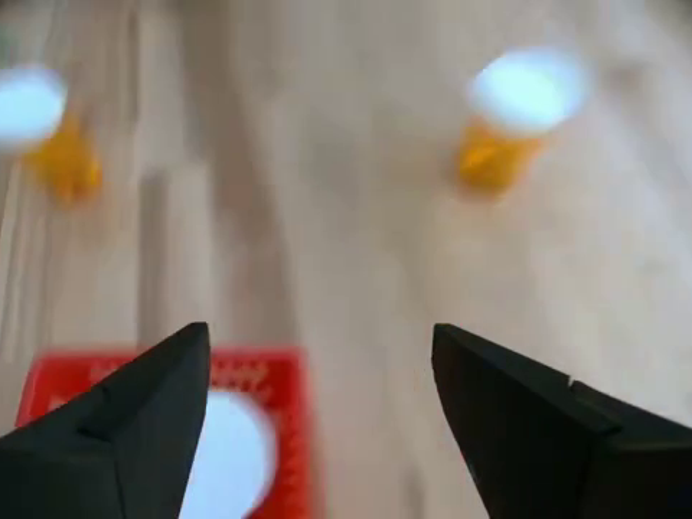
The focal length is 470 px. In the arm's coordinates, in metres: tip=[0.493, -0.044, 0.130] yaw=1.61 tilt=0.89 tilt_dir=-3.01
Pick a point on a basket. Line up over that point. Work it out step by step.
Basket: at (290, 378)
Where the gripper would land: (338, 438)
Error right in the picture ≈ -0.018 m
Error up in the picture ≈ 0.013 m
Picture right, in the arm's axes = (cos(yaw), sin(yaw)) = (cos(1.61), sin(1.61)) = (-0.039, 0.999)
Picture up, in the arm's axes = (-sin(yaw), cos(yaw)) = (-0.999, -0.039)
Move = error right * picture right + error up * picture up = -0.018 * (-0.039, 0.999) + 0.013 * (-0.999, -0.039) = (-0.012, -0.018) m
Goal = tip + move = (0.493, -0.044) + (-0.012, -0.018) = (0.481, -0.062) m
Length of the move = sqrt((-0.012)^2 + (-0.018)^2) = 0.022 m
Lined up before moving (within 0.02 m)? 0.022 >= 0.02, so no
